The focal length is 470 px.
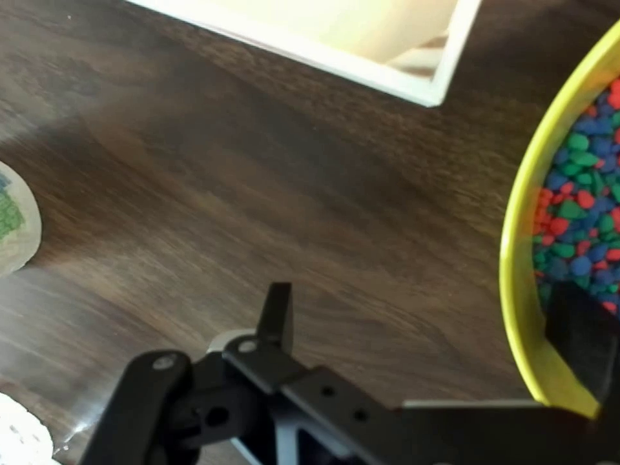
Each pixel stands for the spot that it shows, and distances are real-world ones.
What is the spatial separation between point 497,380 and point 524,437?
0.434ft

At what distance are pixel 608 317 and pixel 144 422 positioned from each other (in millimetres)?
119

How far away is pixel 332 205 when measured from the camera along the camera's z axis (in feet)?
0.658

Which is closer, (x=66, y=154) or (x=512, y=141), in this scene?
(x=512, y=141)

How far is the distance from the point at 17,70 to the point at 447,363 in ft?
0.745

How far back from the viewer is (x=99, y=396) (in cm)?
24.9

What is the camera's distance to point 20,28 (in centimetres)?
20.6

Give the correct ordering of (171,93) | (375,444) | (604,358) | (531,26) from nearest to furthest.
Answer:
(375,444) → (604,358) → (531,26) → (171,93)

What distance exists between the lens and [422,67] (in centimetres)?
12.5

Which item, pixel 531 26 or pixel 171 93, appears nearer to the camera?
pixel 531 26

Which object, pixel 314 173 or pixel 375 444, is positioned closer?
pixel 375 444

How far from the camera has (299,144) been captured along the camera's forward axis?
19.7 centimetres

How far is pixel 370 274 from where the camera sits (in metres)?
0.205

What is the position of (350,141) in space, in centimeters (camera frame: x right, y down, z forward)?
(1.7, -3.7, 19.3)

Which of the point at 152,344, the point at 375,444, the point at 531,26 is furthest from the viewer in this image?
the point at 152,344

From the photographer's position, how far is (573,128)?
0.170 m

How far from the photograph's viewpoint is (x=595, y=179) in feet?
0.571

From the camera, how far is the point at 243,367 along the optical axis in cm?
10.8

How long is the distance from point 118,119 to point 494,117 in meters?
0.156

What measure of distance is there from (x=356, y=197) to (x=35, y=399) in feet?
0.666

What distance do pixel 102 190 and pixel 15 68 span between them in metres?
0.062

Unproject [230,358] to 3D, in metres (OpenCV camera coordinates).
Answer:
(-0.019, 0.030, 0.112)

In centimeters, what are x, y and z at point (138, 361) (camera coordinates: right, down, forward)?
(-3.9, 3.0, 11.0)
